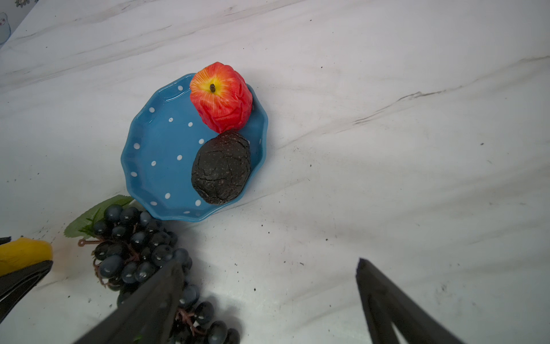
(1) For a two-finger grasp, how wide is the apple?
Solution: 5.9 centimeters
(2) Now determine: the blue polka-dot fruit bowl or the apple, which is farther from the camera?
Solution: the blue polka-dot fruit bowl
